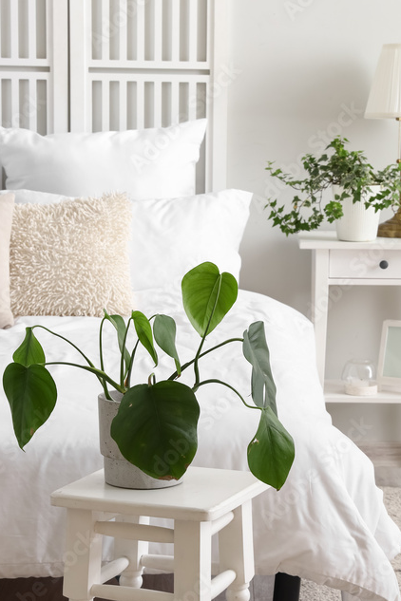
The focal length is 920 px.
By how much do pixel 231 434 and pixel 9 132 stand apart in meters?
1.73

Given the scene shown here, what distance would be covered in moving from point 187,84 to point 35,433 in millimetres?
1844

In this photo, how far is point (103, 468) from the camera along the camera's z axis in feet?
5.17

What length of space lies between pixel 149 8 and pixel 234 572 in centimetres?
216

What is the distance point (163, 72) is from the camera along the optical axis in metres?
3.15

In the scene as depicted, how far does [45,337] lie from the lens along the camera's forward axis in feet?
7.08

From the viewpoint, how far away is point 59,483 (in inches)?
62.6

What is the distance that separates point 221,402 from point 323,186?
1451 mm

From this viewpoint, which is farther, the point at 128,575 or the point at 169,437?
the point at 128,575

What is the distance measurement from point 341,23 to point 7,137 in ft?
3.88

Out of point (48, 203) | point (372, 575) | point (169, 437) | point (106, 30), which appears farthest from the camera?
point (106, 30)

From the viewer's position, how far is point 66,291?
241 cm

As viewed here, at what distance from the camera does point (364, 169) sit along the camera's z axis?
2.87m

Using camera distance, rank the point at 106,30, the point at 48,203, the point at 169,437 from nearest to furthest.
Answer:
the point at 169,437, the point at 48,203, the point at 106,30

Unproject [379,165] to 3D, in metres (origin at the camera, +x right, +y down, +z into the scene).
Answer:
(0.62, -0.47, 3.16)

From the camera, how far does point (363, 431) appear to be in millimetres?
3241

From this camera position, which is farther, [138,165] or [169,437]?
[138,165]

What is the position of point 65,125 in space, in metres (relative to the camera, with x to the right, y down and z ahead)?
(-0.46, -0.59, 3.15)

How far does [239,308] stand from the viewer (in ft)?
8.14

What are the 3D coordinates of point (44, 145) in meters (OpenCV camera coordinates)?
(-0.49, -0.49, 2.93)

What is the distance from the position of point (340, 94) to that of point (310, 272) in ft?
2.04

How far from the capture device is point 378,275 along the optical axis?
2.88 meters
